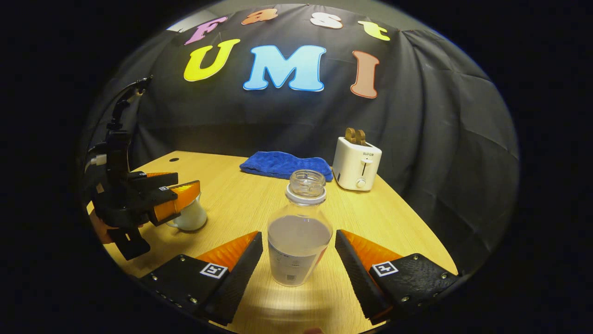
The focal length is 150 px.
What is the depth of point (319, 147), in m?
0.60
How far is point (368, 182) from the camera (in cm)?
42.0
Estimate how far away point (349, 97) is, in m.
0.52
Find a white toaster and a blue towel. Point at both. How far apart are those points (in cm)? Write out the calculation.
White toaster: pixel (357, 158), depth ≈ 39.8 cm
Blue towel: pixel (274, 163), depth ≈ 52.1 cm
Gap in the image plane ≈ 25.3 cm
Depth gap = 52.1 - 39.8 = 12.3 cm
Straight-line distance = sqrt(gap in the image plane^2 + depth gap^2) = sqrt(25.3^2 + 12.3^2) = 28.1 cm
